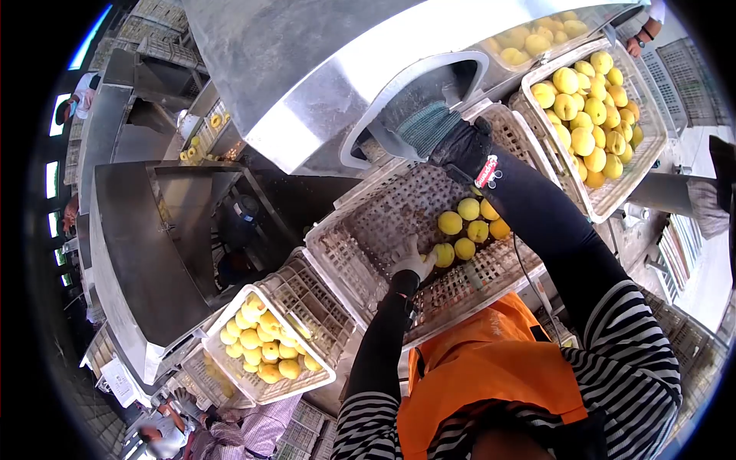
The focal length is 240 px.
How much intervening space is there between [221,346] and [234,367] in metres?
0.111

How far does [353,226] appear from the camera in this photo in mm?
743

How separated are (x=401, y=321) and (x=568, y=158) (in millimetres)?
475

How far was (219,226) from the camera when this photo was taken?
0.996 m

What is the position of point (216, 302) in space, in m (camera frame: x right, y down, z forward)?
(-0.493, 0.186, 0.518)

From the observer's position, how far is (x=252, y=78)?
0.127 meters

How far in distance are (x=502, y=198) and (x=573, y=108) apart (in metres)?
0.452

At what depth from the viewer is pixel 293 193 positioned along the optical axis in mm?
1526

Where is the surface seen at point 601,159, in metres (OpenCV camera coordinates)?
(0.536, -0.196, 0.392)

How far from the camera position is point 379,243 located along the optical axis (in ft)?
2.428

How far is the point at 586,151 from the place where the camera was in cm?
39.0

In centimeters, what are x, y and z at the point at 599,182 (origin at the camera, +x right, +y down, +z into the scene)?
(57.3, -15.0, 43.8)

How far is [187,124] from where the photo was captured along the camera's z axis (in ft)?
2.814

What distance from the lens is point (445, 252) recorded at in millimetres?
670

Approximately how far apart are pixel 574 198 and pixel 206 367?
5.687 feet

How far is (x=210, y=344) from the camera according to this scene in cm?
67.3
